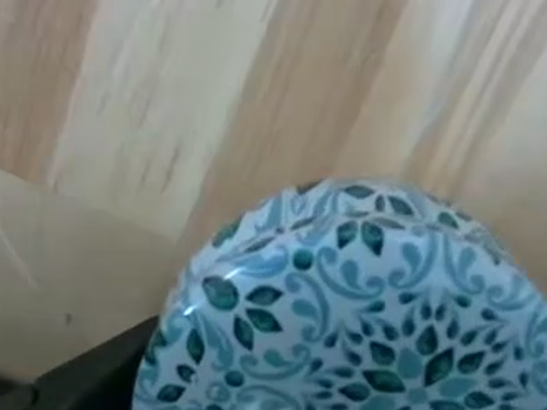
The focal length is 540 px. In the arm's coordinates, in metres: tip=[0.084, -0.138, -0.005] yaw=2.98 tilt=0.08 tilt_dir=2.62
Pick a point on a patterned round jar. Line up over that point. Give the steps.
Patterned round jar: at (361, 377)
Where the gripper would land: (346, 339)
Offset right in the image ≈ -0.005 m (measured parallel to the ground, though from here the point appears right of the landing spot)
Offset up in the image ≈ 0.016 m (measured parallel to the ground, though from here the point appears below the landing spot)
Image right, in the arm's axes = (cos(yaw), sin(yaw)) = (cos(2.98), sin(2.98)) = (-0.987, 0.161)
Image up, in the arm's axes = (-sin(yaw), cos(yaw)) = (-0.161, -0.987)
Move = offset right × image right + offset up × image up = -0.005 × (-0.987, 0.161) + 0.016 × (-0.161, -0.987) = (0.002, -0.017) m
Target = tip + move = (0.084, -0.138) + (0.002, -0.017) = (0.086, -0.155) m
Length of the move = √(0.002² + (-0.017)²) = 0.017 m
Lined up before the move (within 0.02 m)? 0.017 < 0.02, so yes
